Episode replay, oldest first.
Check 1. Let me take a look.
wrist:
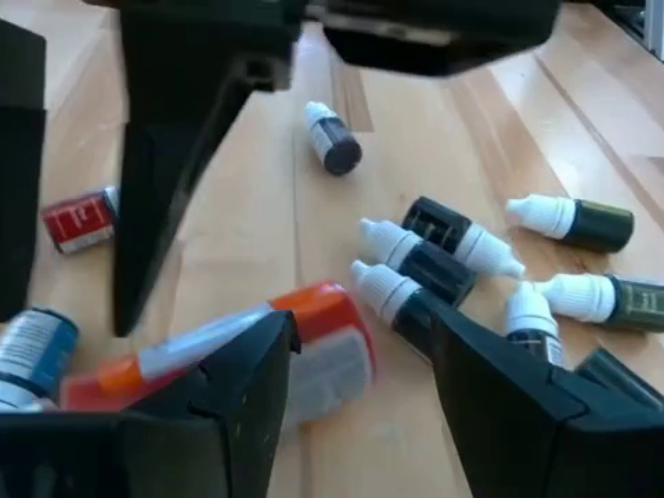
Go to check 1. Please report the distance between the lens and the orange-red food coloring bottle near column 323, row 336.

0.118 m

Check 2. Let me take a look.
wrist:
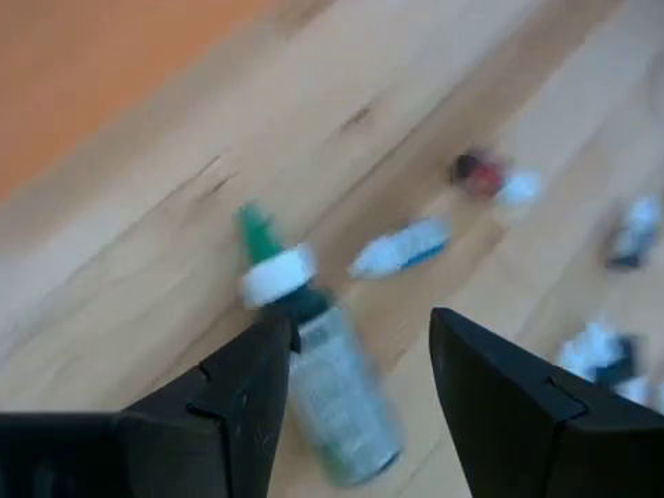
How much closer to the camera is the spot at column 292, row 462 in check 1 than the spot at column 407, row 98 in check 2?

0.113 m

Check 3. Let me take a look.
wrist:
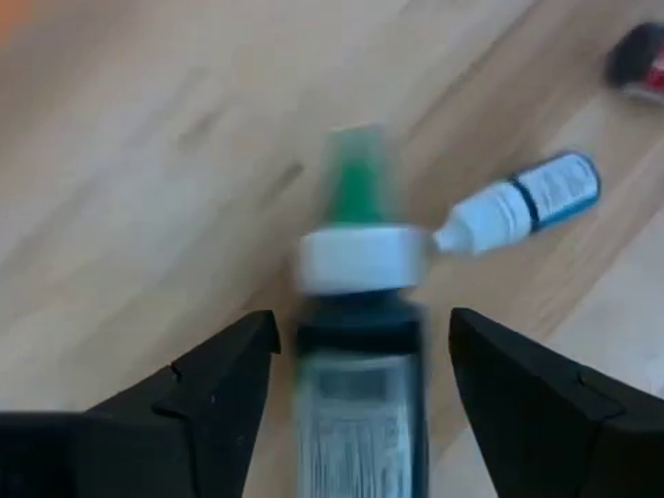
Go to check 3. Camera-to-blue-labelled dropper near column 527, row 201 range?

0.124 m

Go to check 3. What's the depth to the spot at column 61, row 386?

0.118 m

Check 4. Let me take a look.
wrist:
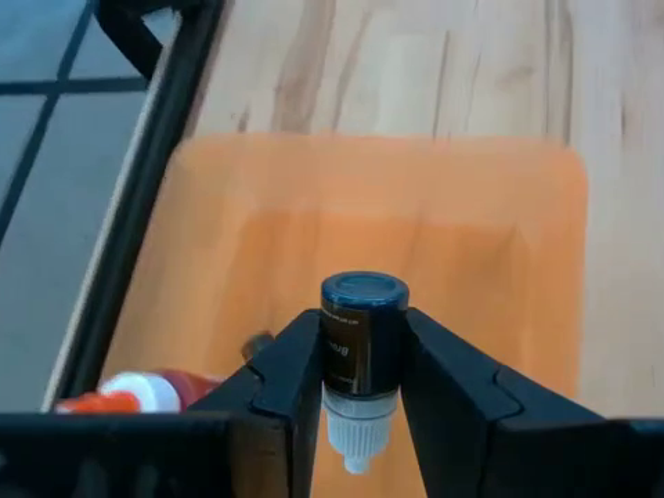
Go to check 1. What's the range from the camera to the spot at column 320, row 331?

0.118 m

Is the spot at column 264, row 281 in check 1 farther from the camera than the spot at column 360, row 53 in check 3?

yes

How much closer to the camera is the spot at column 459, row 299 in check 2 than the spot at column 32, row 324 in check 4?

1.124 m

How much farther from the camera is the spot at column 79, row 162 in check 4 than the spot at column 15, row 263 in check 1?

1.432 m

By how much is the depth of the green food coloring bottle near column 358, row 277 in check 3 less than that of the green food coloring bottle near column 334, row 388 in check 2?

0.071 m

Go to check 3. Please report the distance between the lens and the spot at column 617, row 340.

0.149 m

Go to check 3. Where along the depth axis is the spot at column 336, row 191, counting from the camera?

0.127 m

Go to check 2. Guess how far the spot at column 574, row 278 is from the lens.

0.268 m

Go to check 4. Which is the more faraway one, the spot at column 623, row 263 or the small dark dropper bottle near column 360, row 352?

the spot at column 623, row 263

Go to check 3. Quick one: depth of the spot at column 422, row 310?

0.136 m

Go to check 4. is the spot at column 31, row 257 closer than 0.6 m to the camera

no

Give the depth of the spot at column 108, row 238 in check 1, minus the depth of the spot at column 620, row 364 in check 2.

-0.083 m

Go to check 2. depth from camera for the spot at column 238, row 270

0.198 m

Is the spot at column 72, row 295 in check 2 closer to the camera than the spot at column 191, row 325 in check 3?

no

